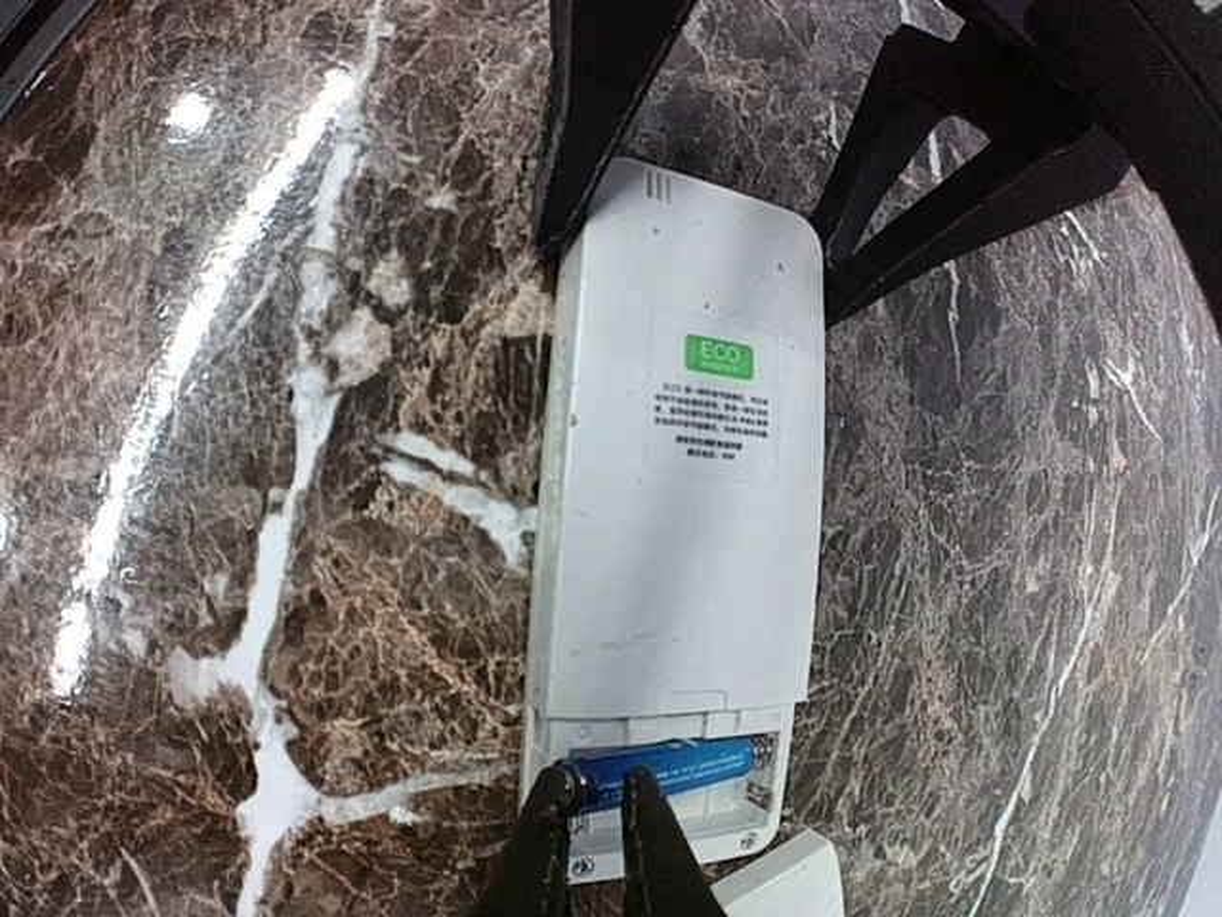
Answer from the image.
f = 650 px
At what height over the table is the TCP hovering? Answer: 2.5 cm
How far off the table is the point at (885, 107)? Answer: 3.3 cm
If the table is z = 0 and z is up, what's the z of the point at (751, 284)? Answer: 1.8 cm
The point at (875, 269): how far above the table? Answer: 2.8 cm
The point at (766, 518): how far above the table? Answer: 1.7 cm
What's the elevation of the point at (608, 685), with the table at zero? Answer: 1.7 cm
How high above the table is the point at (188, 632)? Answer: 0.0 cm
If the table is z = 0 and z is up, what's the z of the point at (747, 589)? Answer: 1.7 cm
